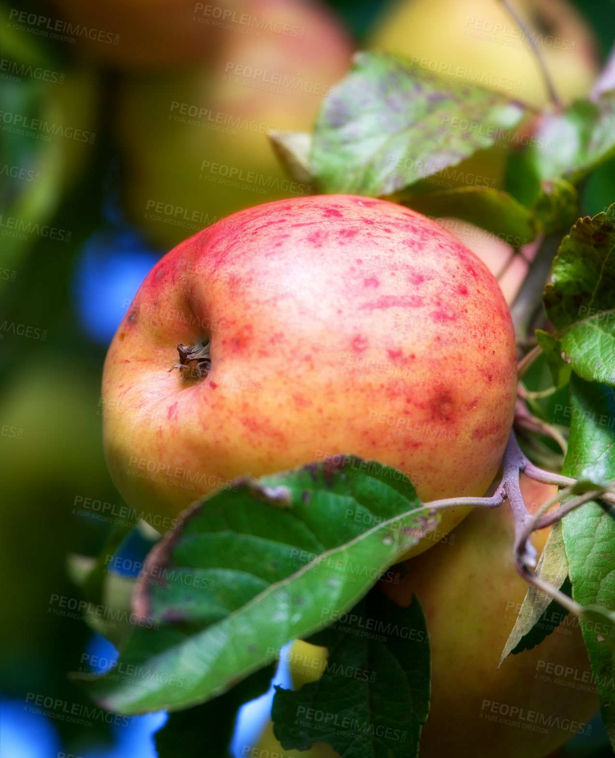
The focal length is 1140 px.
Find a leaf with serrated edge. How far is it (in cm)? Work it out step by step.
Pixel: (269, 602)
Endpoints: (99, 702), (403, 474)
Span in pixels = sqrt((403 - 99)^2 + (702 - 474)^2) = 380 px
Actual span ≈ 5.9 cm
Distance from the camera = focal length * actual span / span in pixels = 1140 * 5.9 / 380 = 17.7 cm
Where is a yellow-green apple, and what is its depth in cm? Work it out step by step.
Pixel: (311, 355)
Endpoints: (102, 383), (512, 331)
Span in pixels = sqrt((512 - 102)^2 + (383 - 331)^2) = 413 px
Actual span ≈ 7.1 cm
Distance from the camera = focal length * actual span / span in pixels = 1140 * 7.1 / 413 = 19.6 cm
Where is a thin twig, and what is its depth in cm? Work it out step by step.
Pixel: (534, 286)
Endpoints: (517, 339), (553, 234)
Span in pixels = sqrt((553 - 517)^2 + (339 - 234)^2) = 111 px
Actual span ≈ 2.5 cm
Distance from the camera = focal length * actual span / span in pixels = 1140 * 2.5 / 111 = 25.7 cm
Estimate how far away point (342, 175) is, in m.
0.246
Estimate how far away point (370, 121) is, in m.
0.255
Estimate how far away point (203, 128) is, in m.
0.327
